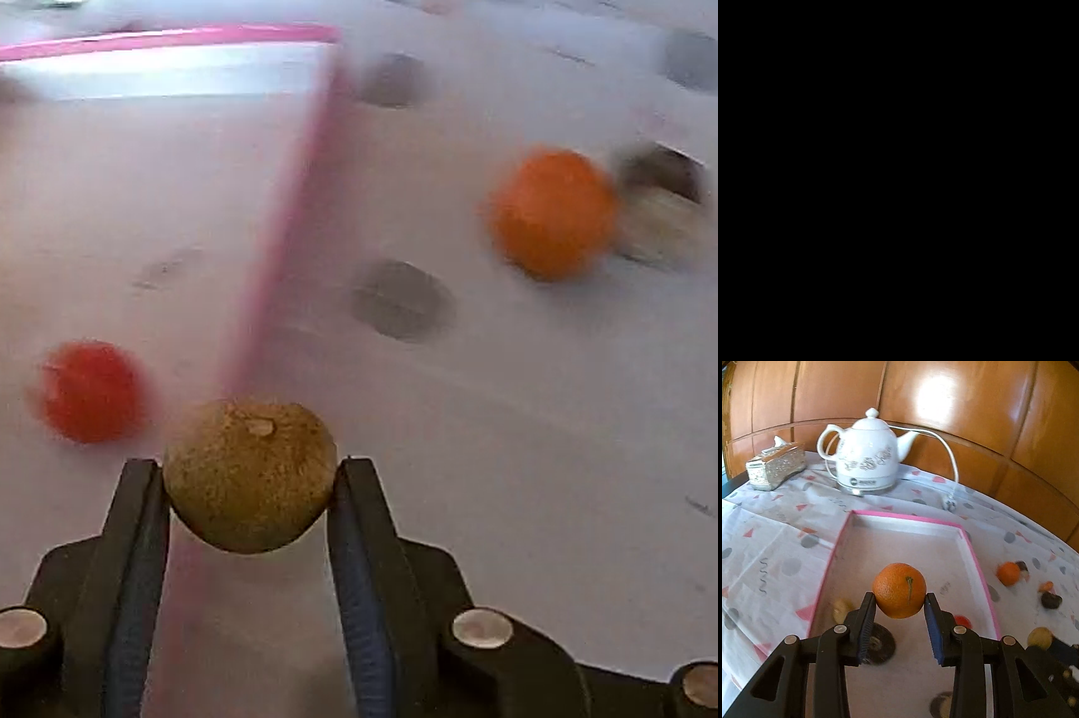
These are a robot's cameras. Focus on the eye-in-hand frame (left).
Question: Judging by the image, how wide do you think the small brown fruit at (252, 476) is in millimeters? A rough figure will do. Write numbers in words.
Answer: twenty-six millimetres

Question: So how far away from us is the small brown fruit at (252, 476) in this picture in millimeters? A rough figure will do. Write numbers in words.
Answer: one hundred ten millimetres

